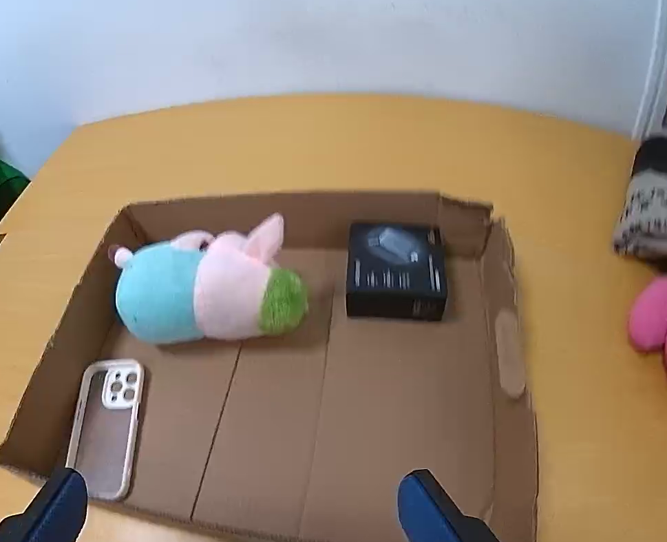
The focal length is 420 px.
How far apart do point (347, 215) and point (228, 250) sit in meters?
0.147

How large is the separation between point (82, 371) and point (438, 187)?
0.497 meters

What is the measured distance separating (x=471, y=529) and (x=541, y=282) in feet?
1.363

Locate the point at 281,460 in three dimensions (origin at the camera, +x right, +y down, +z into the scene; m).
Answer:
(-0.042, 0.164, 0.341)

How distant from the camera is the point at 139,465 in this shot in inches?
13.33

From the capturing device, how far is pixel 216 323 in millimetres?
378

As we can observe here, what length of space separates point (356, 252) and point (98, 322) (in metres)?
0.295

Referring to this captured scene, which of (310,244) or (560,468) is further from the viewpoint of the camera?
(310,244)

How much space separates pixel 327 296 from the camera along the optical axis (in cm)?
44.8

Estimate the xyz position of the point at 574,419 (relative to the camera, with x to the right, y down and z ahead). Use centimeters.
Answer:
(23.6, 12.4, 33.7)

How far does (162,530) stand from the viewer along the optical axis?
0.301 meters

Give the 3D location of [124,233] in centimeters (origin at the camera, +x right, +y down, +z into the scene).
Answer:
(-25.0, -5.3, 47.2)

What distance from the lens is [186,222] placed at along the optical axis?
0.483 metres

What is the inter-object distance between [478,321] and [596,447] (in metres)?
0.175

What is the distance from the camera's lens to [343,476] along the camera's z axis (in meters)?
0.329

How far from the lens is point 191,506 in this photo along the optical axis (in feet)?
1.029

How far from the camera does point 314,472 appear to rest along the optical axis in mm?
333

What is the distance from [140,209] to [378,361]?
0.327m

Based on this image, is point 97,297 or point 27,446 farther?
point 97,297

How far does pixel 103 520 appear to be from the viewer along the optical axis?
30.6cm
